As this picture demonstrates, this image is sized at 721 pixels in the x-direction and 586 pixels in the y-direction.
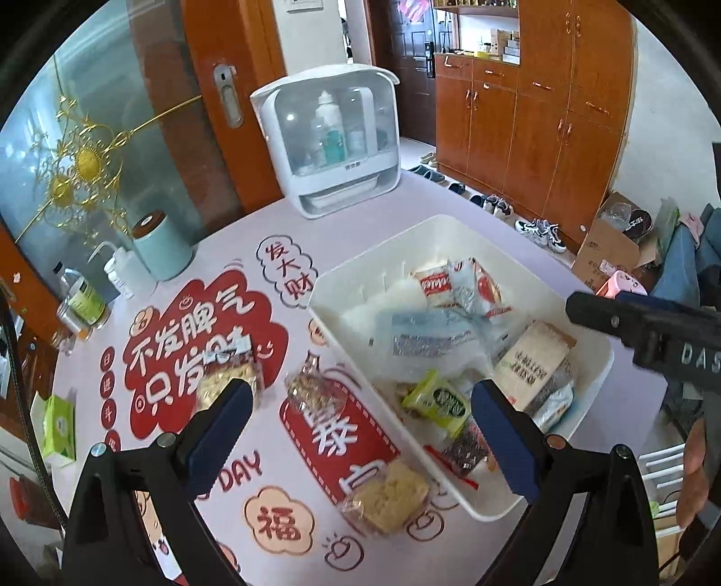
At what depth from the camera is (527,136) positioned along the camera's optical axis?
121.8cm

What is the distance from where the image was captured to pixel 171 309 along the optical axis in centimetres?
44.7

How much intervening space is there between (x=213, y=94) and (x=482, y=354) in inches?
26.13

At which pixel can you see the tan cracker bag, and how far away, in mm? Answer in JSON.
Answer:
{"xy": [534, 363], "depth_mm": 252}

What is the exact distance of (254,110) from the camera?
0.424 m

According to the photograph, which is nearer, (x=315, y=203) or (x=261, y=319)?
(x=261, y=319)

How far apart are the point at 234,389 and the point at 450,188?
2.092 meters

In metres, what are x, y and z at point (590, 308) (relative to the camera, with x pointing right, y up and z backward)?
(0.118, -0.002, -0.105)

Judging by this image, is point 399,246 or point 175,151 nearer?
point 399,246

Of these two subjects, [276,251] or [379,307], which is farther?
[276,251]

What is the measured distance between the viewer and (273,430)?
0.299 m

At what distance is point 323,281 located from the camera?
12.95 inches

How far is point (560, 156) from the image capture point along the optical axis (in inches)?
43.48

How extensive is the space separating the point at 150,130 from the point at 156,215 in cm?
19.8

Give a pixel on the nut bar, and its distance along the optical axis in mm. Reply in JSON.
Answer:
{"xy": [309, 386], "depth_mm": 303}

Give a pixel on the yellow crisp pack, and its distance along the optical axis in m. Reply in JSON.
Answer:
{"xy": [216, 378], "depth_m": 0.318}

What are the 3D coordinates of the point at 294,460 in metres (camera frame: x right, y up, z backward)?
(-0.073, -0.176, -0.275)

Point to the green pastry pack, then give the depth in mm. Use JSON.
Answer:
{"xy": [436, 399], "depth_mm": 254}

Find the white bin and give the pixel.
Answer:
[600,361]

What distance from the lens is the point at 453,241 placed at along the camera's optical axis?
1.270ft

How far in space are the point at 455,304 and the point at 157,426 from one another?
0.469 meters

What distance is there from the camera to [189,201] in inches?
21.52

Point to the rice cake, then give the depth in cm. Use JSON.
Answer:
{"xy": [388, 498], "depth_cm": 21.9}
